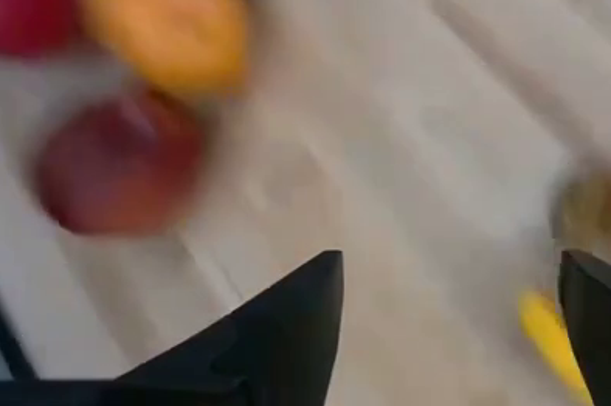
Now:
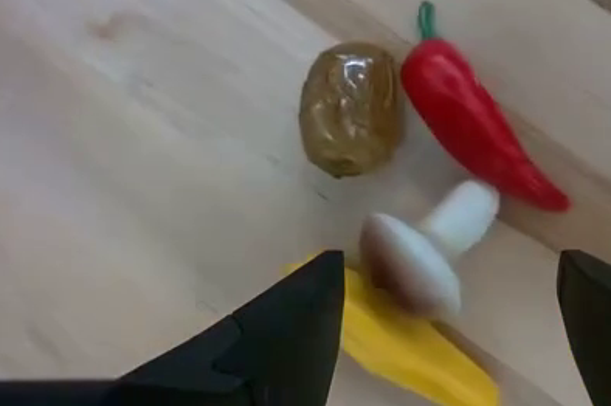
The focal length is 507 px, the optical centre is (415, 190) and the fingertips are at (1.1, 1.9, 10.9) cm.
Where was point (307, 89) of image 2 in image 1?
[559, 203]
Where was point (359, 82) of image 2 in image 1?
[594, 201]
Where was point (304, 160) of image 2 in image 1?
[544, 237]
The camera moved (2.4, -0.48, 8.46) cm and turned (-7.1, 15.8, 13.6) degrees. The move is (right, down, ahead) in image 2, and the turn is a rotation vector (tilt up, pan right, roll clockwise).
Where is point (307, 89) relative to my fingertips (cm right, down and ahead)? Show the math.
Match in image 1: (559, 203)
Lens distortion: small
With the camera's turn undone = (559, 203) rotated by (7.1, -15.8, -13.6) degrees = (409, 124)
Shift in x = 409 − 307 = 102 px
Pixels from centre = 409 − 415 = -6 px
Depth = (focal length × move right − pixels from centre × move ahead) ÷ shift = (507 × 2.4 − (-6) × 8.46) ÷ 102 = (1216.8 − (-50.76)) ÷ 102 = 1267.56 ÷ 102 = 12.4 cm
Right of the camera = (x − centre x) × depth ÷ focal length = (307 − 415) × 12.4 ÷ 507 = -2.6 cm
Down from the camera = (y − centre y) × depth ÷ focal length = (89 − 190) × 12.4 ÷ 507 = -2.5 cm
From the fingertips = (right, down, depth) − fingertips = (-2.6, -2.5, 12.4) − (1.1, 1.9, 10.9) = (-3.7, -4.4, 1.5) cm
Between the fingers? no
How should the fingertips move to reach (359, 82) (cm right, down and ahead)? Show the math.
Match in image 1: (594, 201)
Lens distortion: small
With the camera's turn undone = (594, 201) rotated by (7.1, -15.8, -13.6) degrees = (440, 115)
Shift in x = 440 − 359 = 81 px
Pixels from centre = 440 − 415 = 25 px
Depth = (focal length × move right − pixels from centre × move ahead) ÷ shift = (507 × 2.4 − 25 × 8.46) ÷ 81 = (1216.8 − 211.5) ÷ 81 = 1005.3 ÷ 81 = 12.4 cm
Right of the camera = (x − centre x) × depth ÷ focal length = (359 − 415) × 12.4 ÷ 507 = -1.4 cm
Down from the camera = (y − centre y) × depth ÷ focal length = (82 − 190) × 12.4 ÷ 507 = -2.6 cm
From the fingertips = (right, down, depth) − fingertips = (-1.4, -2.6, 12.4) − (1.1, 1.9, 10.9) = (-2.5, -4.5, 1.5) cm
Between the fingers? no
